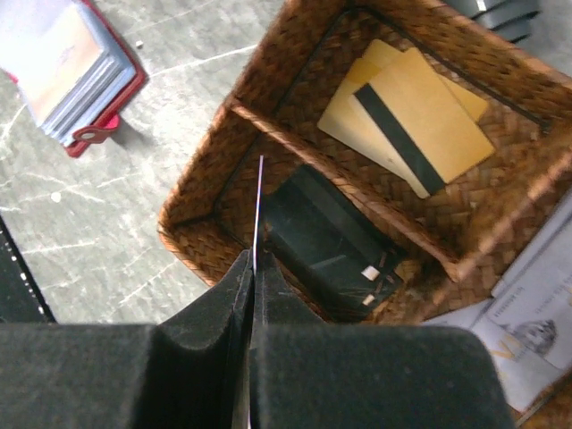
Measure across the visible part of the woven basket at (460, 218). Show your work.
True size ≈ 20.4 cm
Edges: (232, 90), (517, 252)
Size in pixels = √((517 - 232)² + (252 - 90)²) = 328 px
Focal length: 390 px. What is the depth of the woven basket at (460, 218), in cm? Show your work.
Depth = focal length × true size / size in pixels = 390 × 20.4 / 328 = 24.3 cm
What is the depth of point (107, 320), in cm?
35.7
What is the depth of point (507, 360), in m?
0.251
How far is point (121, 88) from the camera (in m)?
0.319
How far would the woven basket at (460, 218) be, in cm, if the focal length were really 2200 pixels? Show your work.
Depth = focal length × true size / size in pixels = 2200 × 20.4 / 328 = 136.8 cm
